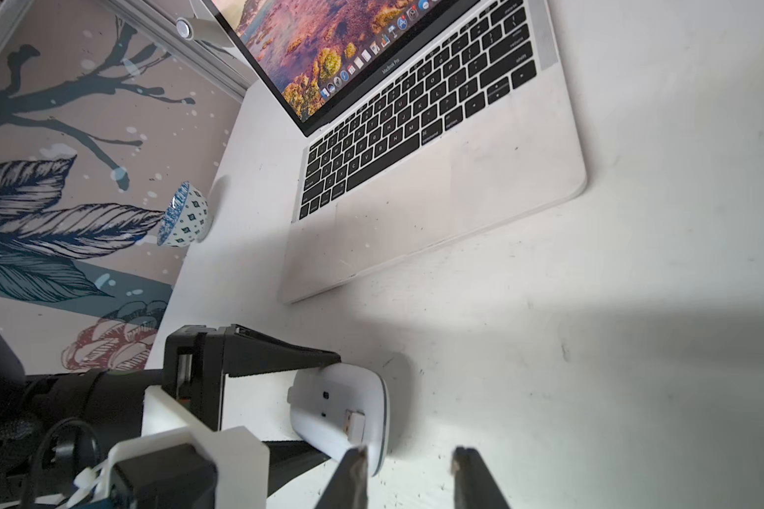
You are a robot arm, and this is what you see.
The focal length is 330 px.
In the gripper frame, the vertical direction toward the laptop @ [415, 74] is up.
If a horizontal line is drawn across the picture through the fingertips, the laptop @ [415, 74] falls above it.
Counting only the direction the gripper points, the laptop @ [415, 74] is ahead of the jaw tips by 12.1 in.
